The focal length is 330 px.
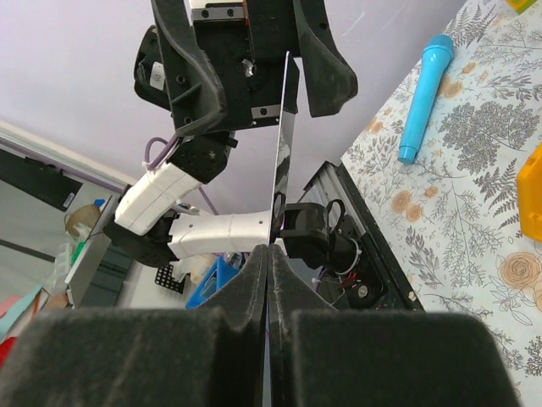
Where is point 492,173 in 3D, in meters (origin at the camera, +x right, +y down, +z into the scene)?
(0.278, -0.042, 0.414)

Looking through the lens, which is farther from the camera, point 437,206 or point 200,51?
point 437,206

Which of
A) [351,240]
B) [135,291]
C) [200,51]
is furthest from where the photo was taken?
[135,291]

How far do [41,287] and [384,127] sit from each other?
2.832m

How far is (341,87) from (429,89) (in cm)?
43.2

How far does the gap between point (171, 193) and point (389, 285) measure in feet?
1.116

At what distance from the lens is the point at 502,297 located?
1.122 feet

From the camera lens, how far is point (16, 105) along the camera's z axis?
68.3 cm

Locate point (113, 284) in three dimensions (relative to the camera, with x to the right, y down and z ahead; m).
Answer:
(-1.226, 0.599, 2.555)

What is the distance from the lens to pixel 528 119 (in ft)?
1.320

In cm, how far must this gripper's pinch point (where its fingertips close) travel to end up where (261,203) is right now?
72.7

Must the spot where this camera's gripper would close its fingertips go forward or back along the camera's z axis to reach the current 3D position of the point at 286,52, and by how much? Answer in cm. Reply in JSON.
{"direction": "forward", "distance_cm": 11.6}

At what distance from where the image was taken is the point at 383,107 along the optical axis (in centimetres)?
70.7

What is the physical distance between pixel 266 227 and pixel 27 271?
9.751ft

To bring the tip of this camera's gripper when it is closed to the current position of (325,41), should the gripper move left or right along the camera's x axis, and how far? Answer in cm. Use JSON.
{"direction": "right", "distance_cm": 3.9}

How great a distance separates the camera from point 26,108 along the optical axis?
2.259 feet

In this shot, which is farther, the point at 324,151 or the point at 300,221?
the point at 324,151

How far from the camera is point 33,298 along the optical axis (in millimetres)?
2377

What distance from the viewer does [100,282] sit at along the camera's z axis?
253.0 centimetres

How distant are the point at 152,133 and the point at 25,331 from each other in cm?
76.7

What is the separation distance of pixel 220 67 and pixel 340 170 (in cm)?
54.6

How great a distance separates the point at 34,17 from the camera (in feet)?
1.962

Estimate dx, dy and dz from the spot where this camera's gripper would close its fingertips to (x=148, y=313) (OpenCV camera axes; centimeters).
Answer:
(-1.1, -0.9, -11.5)

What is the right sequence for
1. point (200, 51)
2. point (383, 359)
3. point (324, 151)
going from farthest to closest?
point (324, 151)
point (200, 51)
point (383, 359)

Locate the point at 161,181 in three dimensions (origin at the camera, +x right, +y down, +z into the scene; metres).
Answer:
(-0.145, -0.033, 0.437)

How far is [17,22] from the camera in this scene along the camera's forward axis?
1.971ft

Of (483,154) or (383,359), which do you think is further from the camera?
(483,154)
